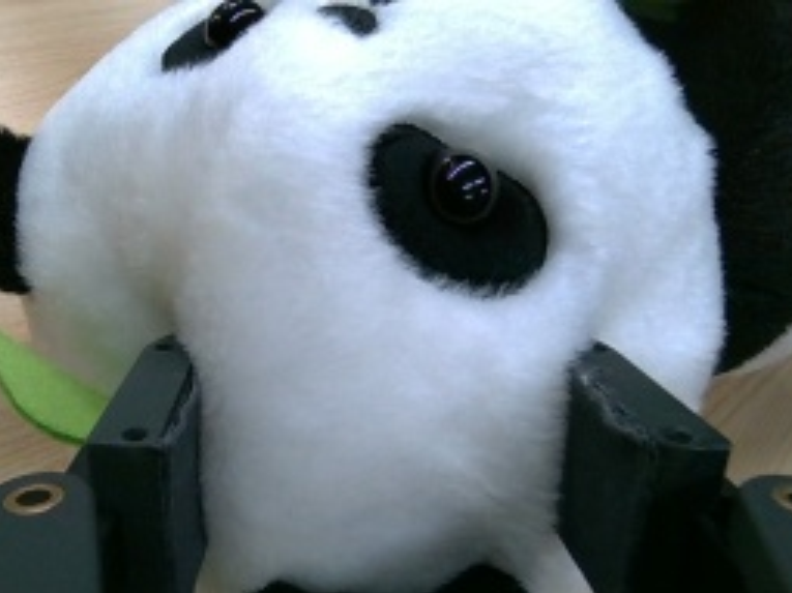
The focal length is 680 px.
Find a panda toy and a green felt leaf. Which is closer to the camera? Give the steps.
Panda toy: at (399, 194), depth: about 7.4 cm
Green felt leaf: at (51, 395), depth: about 12.7 cm
Compare the depths: 7.4 < 12.7
Closer to the camera: panda toy
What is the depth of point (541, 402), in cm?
7.7
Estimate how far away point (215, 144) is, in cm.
7.7
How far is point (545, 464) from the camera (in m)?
0.079
